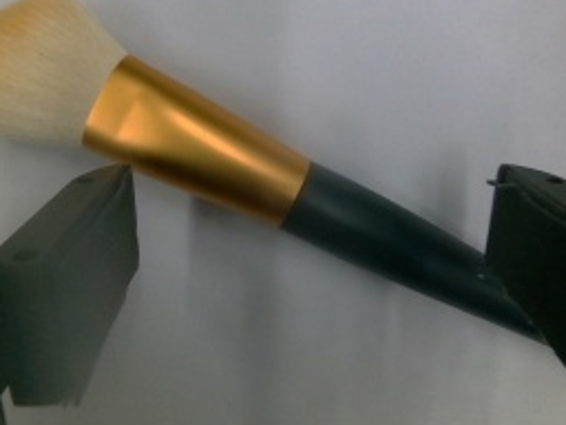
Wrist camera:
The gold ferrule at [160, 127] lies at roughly 10.2 cm from the camera.
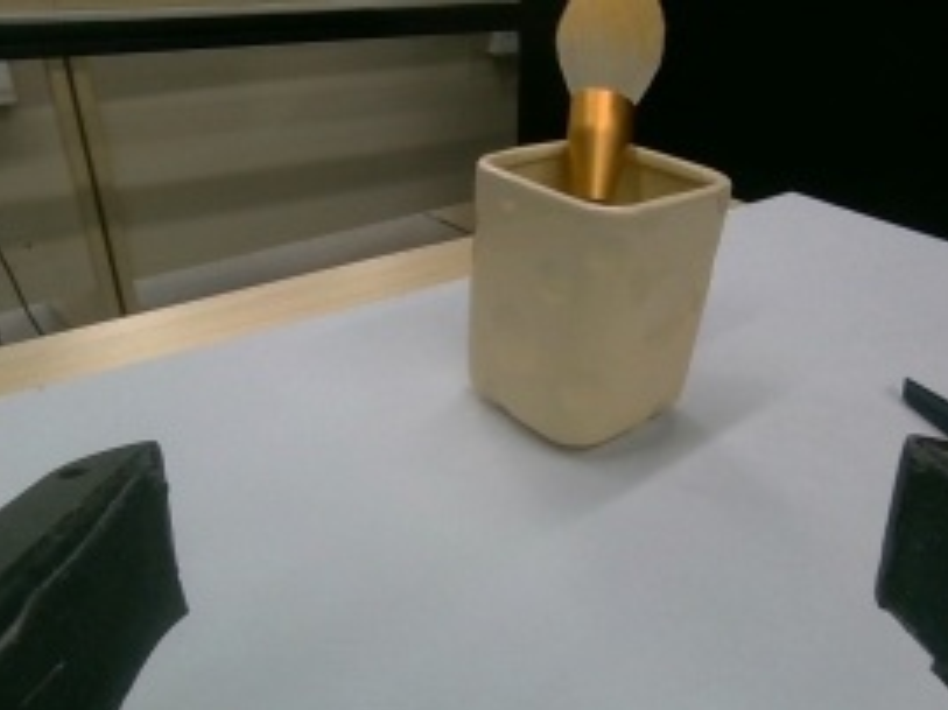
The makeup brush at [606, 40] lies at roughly 30.4 cm from the camera.
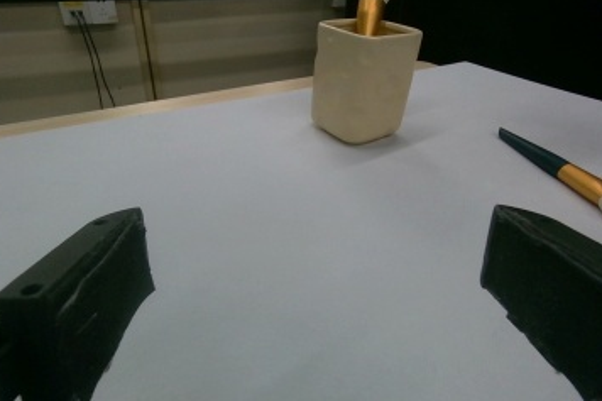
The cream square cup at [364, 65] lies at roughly 33.0 cm from the camera.
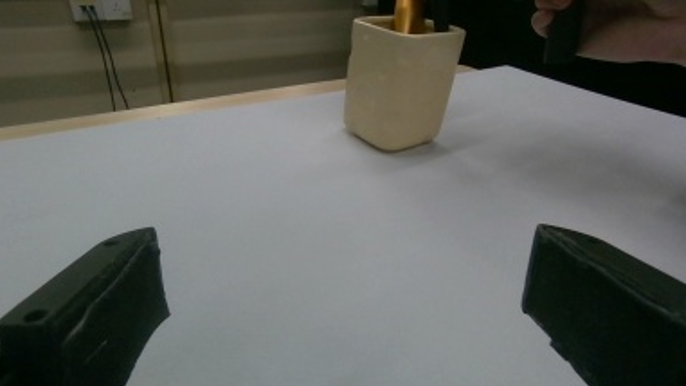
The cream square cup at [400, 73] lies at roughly 32.9 cm from the camera.
